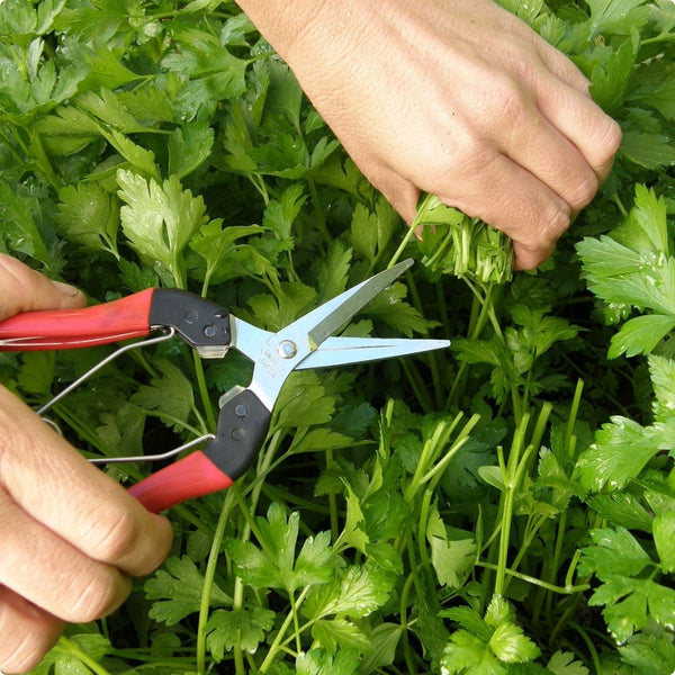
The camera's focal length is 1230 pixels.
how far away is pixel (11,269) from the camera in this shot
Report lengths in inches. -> Roughly 16 in.
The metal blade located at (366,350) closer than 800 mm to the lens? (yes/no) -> Yes
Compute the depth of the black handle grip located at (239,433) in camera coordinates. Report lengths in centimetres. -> The depth is 39 cm.
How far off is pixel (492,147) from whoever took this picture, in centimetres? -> Roughly 39 cm.
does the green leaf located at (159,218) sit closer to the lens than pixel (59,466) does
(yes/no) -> No
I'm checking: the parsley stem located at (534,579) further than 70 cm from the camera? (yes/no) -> No
